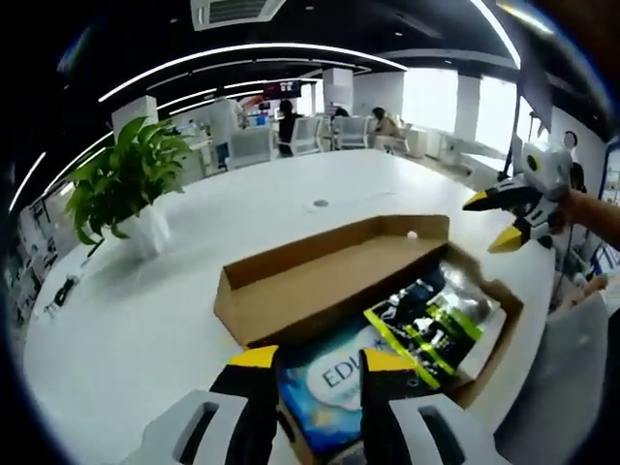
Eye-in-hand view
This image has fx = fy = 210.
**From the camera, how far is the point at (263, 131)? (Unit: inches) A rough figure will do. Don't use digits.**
sixty-six inches

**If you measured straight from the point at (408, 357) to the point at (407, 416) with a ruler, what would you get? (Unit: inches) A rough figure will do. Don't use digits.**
six inches

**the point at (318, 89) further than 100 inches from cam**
yes

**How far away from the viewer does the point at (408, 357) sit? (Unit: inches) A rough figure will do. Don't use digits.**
seven inches

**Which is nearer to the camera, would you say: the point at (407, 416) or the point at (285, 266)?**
the point at (407, 416)

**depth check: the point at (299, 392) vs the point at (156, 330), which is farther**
the point at (156, 330)

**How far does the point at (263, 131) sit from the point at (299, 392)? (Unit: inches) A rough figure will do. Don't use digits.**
eighty-two inches

